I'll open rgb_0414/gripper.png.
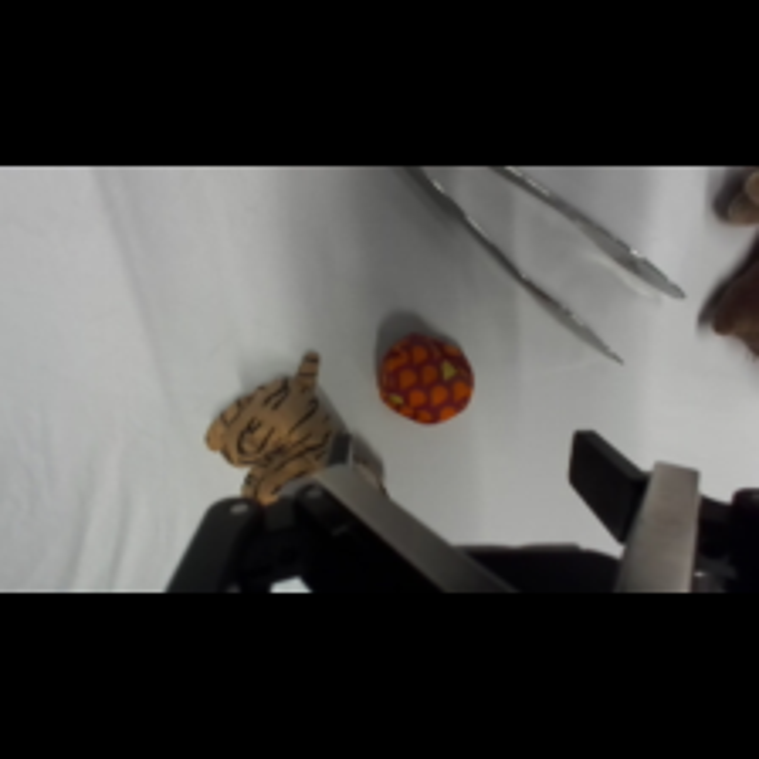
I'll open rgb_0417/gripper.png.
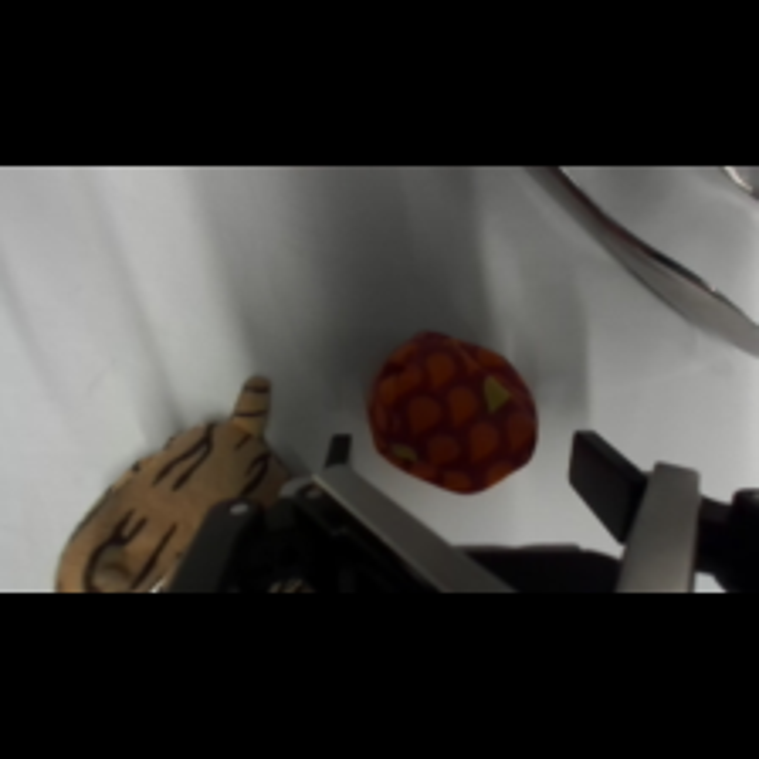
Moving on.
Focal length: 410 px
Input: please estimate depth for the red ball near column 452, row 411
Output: about 15.0 cm
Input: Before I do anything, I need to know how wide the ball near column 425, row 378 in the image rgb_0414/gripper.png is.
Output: about 6.5 cm
